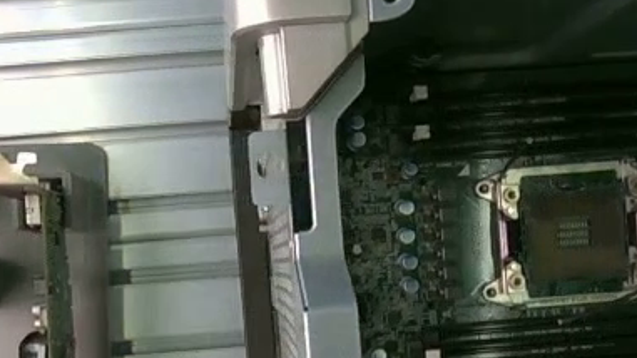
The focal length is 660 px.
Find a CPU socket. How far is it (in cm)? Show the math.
Location: (569, 223)
Edges: (561, 166), (570, 302)
Span in the image = √((570 − 561)² + (302 − 166)²) = 136 px
Real span ≈ 7.4 cm
Depth = focal length × real span ÷ span in the image = 660 × 7.4 ÷ 136 = 35.9 cm
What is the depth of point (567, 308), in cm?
35.5
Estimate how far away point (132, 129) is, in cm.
37.1
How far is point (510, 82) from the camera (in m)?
0.351
